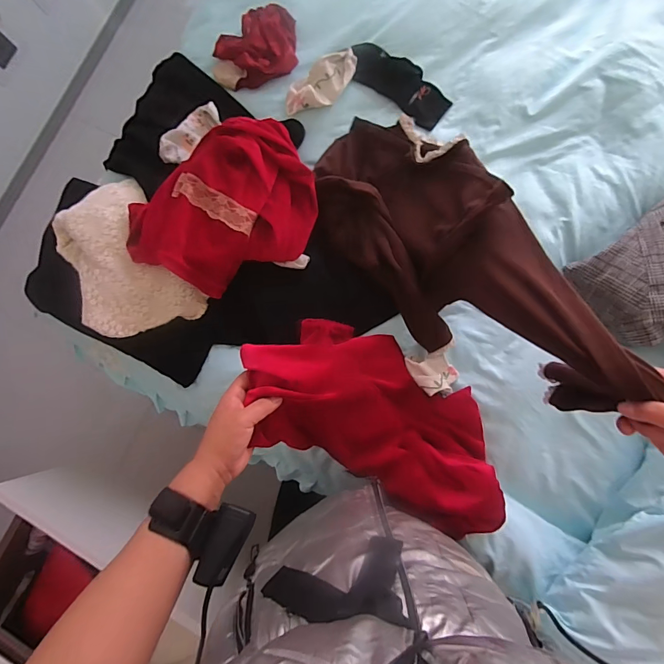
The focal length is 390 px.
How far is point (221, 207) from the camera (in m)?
0.636
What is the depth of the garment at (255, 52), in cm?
75.7
